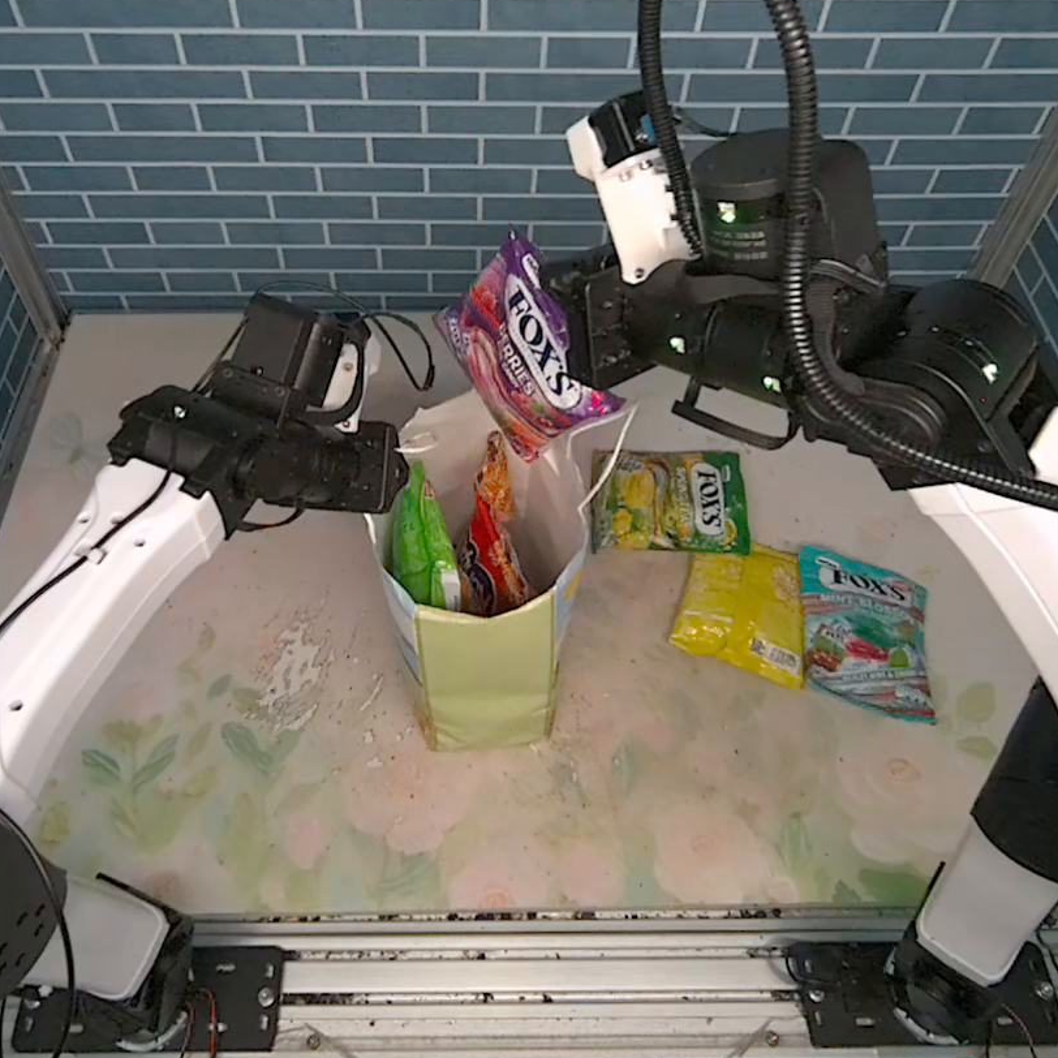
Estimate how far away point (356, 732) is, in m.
0.894
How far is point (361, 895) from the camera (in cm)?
80.6
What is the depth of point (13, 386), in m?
1.203
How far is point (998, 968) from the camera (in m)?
0.620
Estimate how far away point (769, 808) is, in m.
0.854
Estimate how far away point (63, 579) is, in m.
0.472
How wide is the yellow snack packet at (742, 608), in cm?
12.6
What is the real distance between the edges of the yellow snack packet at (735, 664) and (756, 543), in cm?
12.9
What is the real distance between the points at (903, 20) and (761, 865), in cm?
82.0
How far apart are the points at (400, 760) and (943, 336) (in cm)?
65.6
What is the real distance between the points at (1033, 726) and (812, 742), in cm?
41.2
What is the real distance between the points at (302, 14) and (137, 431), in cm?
58.4
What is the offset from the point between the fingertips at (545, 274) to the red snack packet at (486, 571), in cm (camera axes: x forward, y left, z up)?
25.3, 3.3, -23.1
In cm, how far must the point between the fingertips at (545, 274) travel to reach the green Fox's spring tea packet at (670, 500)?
47.7
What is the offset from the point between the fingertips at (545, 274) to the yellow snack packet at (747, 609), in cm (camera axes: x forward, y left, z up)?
34.2, -22.4, -28.4
